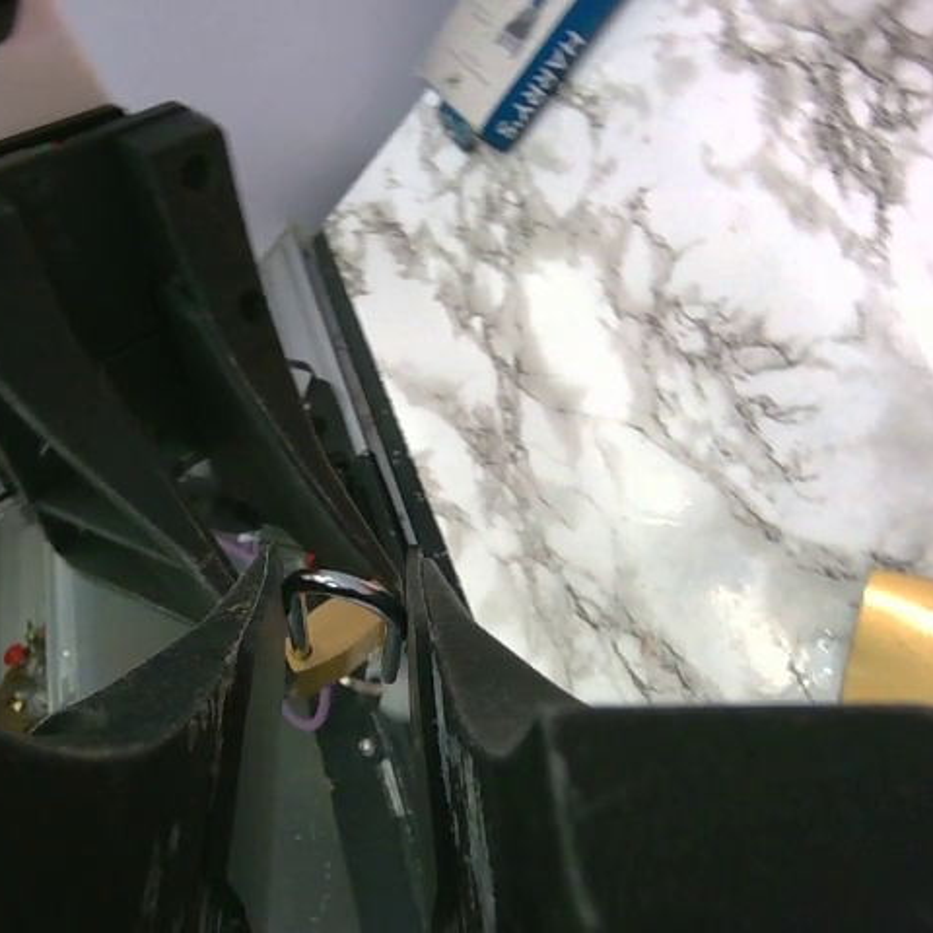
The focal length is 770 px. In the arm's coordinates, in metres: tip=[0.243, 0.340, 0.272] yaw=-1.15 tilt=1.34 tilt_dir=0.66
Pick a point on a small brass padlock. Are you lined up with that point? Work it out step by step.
Small brass padlock: pixel (345, 630)
Where the gripper would land if it went straight down: (814, 665)
Error right in the image ≈ -0.028 m
Error up in the image ≈ -0.006 m (measured in the arm's xy plane; from this camera angle, the point appears above the landing spot)
Image right, in the arm's axes = (cos(yaw), sin(yaw)) = (cos(-1.15), sin(-1.15)) = (0.408, -0.913)
Image up, in the arm's axes = (-sin(yaw), cos(yaw)) = (0.913, 0.408)
Move = error right * image right + error up * image up = -0.028 * (0.408, -0.913) + (-0.006) * (0.913, 0.408) = (-0.017, 0.023) m
Target = tip + move = (0.243, 0.340) + (-0.017, 0.023) = (0.226, 0.363) m
Length of the move = sqrt((-0.017)^2 + 0.023^2) = 0.029 m
Lined up (within 0.02 m)? 0.029 >= 0.02, so no
